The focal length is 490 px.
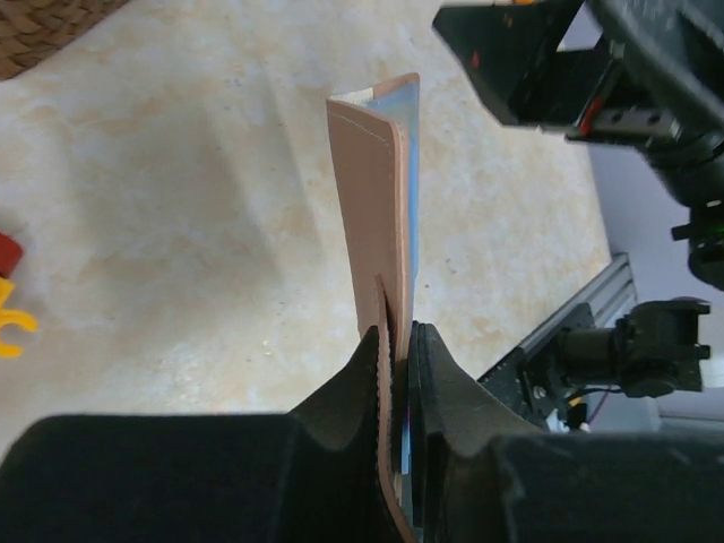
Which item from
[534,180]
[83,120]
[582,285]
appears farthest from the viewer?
[582,285]

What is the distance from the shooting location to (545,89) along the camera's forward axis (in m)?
0.27

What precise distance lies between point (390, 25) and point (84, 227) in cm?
29.3

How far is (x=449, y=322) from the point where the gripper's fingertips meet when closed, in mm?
273

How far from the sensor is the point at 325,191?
1.099ft

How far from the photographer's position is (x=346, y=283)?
0.34 meters

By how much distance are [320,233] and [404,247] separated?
22.1cm

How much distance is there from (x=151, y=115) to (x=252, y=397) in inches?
6.27

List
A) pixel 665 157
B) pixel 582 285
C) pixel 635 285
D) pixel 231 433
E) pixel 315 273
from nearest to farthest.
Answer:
pixel 231 433
pixel 665 157
pixel 315 273
pixel 582 285
pixel 635 285

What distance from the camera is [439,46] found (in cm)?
45.1

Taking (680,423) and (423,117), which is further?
(680,423)

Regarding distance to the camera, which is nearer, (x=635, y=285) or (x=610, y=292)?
(x=610, y=292)

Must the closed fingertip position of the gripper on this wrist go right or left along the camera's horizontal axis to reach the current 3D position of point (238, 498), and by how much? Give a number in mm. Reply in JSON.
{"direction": "left", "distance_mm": 21}

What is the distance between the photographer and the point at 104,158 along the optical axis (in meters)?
0.24

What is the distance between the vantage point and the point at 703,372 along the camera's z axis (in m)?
0.41

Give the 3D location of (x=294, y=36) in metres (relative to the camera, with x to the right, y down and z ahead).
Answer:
(-0.044, -0.157, 0.331)

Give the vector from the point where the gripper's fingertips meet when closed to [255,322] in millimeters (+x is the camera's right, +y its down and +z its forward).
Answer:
(-74, 10, 139)

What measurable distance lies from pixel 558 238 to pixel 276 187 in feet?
1.33

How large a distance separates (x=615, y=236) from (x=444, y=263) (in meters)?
0.48

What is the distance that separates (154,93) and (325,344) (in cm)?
17.3

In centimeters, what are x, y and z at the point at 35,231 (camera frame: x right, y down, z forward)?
(-13.9, -1.7, 22.0)

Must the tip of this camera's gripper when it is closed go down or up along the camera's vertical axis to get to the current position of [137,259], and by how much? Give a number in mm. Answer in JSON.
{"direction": "up", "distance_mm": 25}

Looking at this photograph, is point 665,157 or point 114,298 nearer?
point 114,298

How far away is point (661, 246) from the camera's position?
714 mm

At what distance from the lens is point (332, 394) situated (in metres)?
0.10

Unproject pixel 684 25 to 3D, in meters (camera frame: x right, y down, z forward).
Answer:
(0.118, -0.090, 0.167)

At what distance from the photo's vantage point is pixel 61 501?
0.107ft
